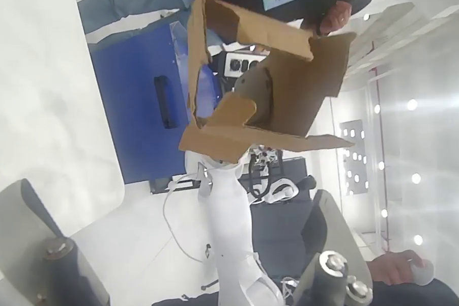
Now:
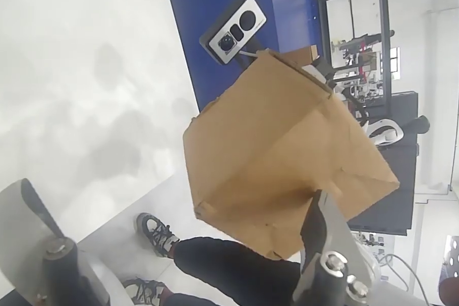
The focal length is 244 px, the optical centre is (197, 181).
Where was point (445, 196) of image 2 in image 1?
hidden
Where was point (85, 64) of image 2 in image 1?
[7, 115]
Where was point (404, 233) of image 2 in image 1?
hidden
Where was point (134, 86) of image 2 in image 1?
[55, 138]
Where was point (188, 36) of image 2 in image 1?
[110, 102]
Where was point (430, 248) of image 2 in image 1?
hidden
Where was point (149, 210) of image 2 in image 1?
hidden
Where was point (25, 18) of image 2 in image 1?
out of view
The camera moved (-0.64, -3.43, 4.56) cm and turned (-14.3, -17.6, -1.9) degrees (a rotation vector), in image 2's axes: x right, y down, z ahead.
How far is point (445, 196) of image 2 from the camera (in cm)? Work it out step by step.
Same point in image 1: hidden, so can't triangulate
Depth: about 509.7 cm
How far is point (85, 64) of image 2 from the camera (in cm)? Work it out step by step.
Same point in image 1: (7, 115)
Lens distortion: too large to triangulate
Depth: about 32.8 cm
